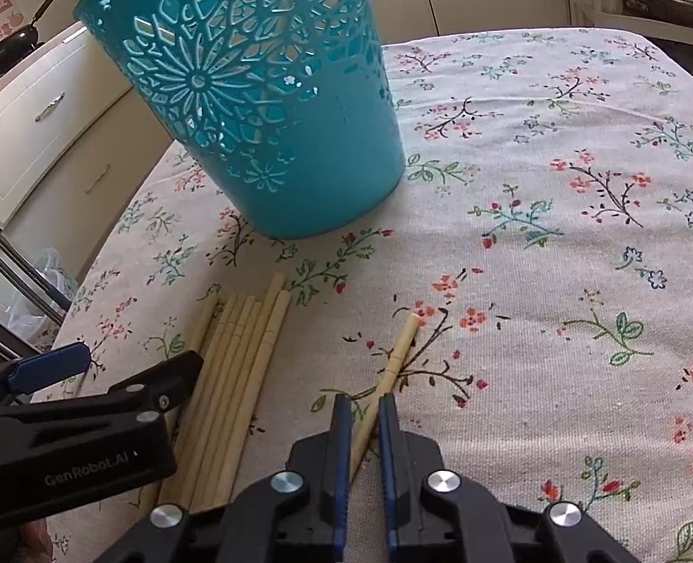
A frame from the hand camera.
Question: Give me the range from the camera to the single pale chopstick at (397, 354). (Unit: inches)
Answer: 5.4 in

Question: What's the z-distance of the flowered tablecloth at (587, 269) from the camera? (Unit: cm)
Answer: 13.1 cm

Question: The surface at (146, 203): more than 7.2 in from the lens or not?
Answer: Yes

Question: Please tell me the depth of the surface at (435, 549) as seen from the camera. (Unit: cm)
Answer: 5.9 cm

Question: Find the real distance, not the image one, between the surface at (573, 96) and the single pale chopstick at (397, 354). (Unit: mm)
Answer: 210 mm

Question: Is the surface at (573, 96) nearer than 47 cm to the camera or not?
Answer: Yes

